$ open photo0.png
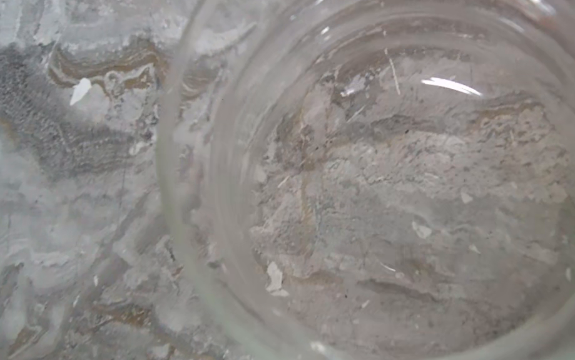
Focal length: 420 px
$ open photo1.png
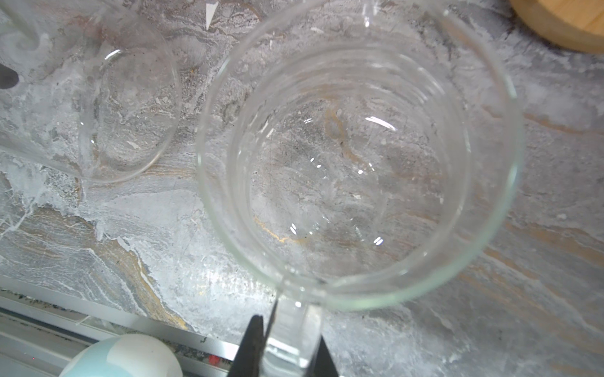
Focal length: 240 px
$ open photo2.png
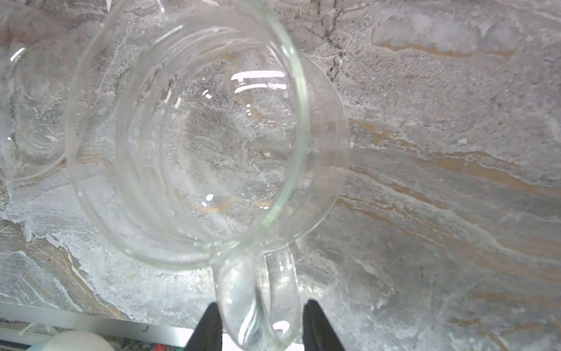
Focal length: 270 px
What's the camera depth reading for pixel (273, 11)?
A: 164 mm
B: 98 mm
A
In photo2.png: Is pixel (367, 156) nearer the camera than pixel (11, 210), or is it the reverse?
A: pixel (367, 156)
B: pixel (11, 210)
A
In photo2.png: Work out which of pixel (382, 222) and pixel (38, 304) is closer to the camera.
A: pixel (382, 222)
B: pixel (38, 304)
A
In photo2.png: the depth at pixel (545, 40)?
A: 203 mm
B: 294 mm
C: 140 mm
C
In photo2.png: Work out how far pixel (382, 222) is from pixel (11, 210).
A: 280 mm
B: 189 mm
A
